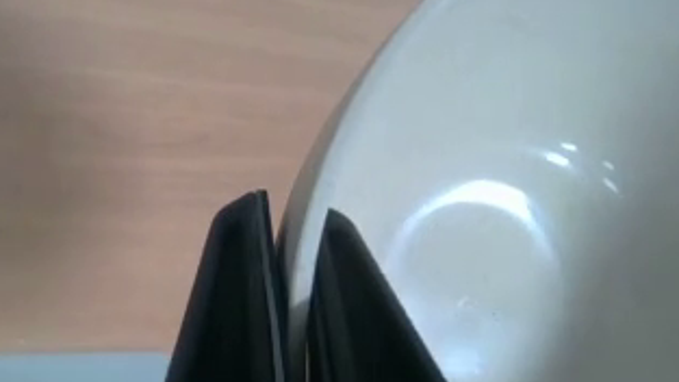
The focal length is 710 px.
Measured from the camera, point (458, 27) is 14.0 centimetres away.
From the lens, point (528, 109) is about 16.9 centimetres away.
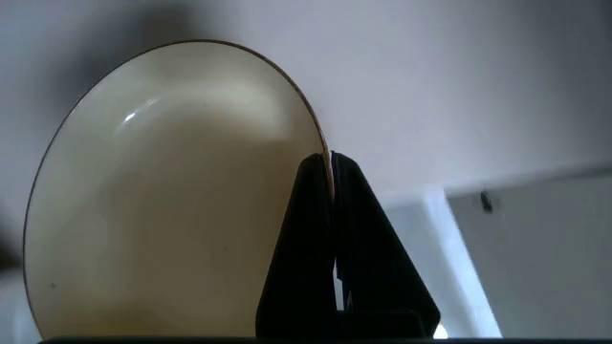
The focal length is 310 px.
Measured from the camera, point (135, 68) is 15.8 centimetres away.
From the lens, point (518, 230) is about 33.4 centimetres away.
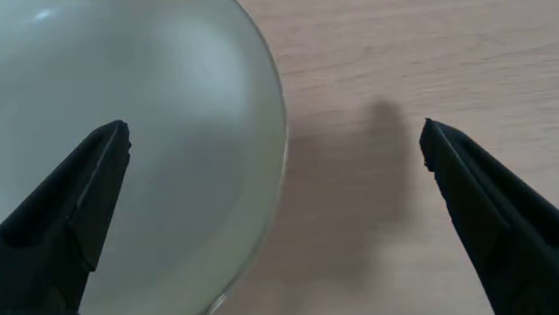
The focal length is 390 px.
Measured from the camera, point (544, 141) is 14.2 centimetres away.
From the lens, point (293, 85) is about 14.8 centimetres away.
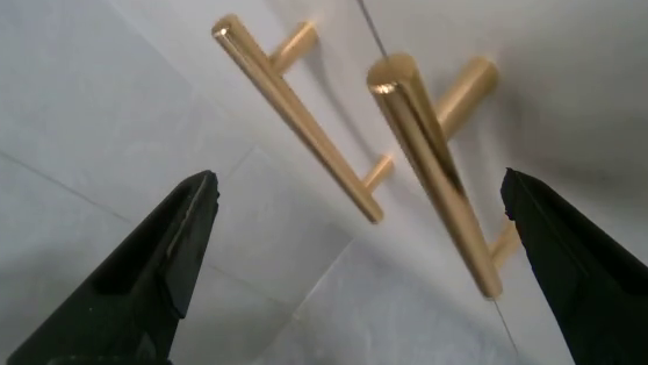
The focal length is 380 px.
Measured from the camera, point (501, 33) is 8.9 centimetres away.
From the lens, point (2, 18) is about 38.3 centimetres away.
